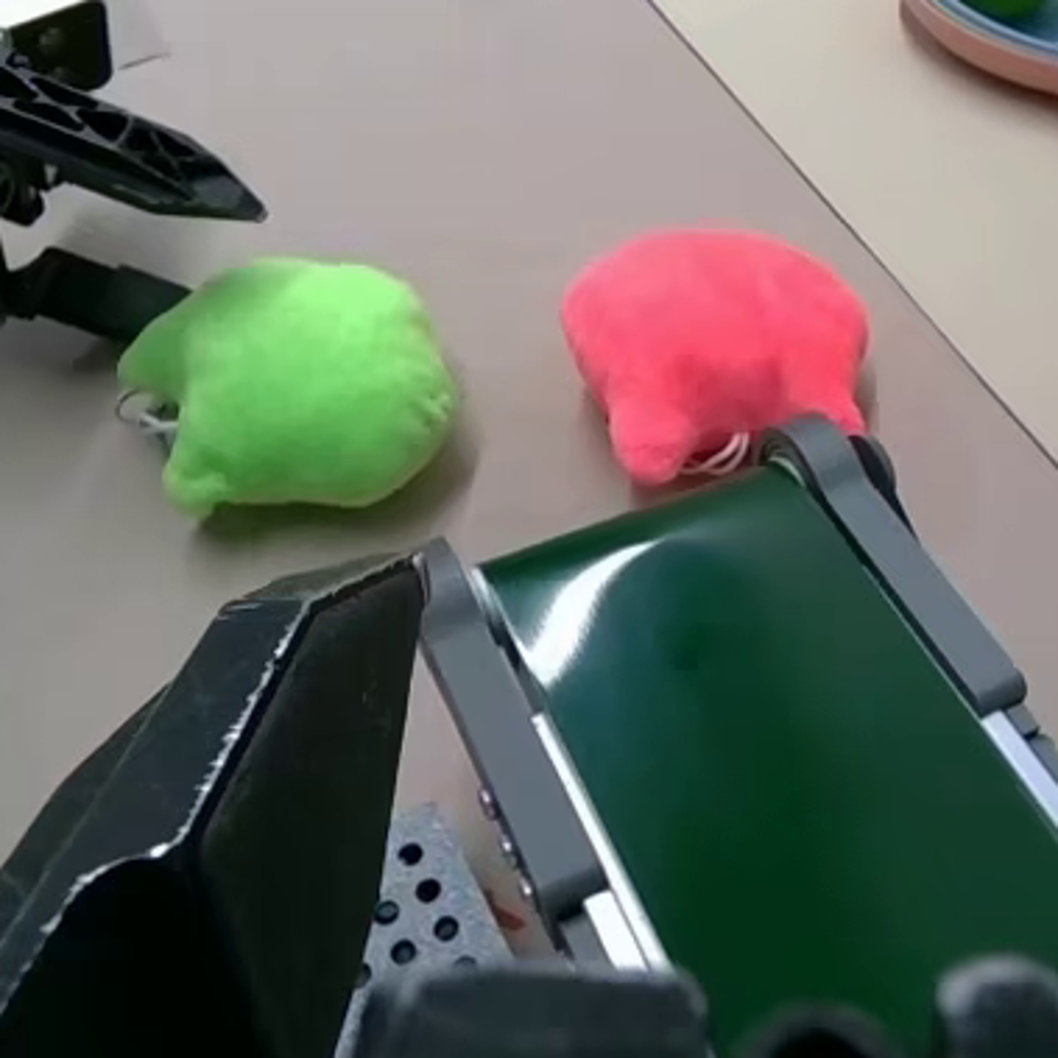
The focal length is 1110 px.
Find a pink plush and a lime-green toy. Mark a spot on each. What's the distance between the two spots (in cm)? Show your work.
Pink plush: at (707, 339), depth ≈ 32.5 cm
Lime-green toy: at (302, 375), depth ≈ 31.4 cm
Gap in the image plane ≈ 11.6 cm
Depth gap = 32.5 − 31.4 = 1.1 cm
Total distance = √(gap in the image plane² + depth gap²) = √(11.6² + 1.1²) = 11.7 cm
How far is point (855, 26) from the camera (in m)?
0.517
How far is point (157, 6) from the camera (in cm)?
49.4
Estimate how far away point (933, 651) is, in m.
0.252
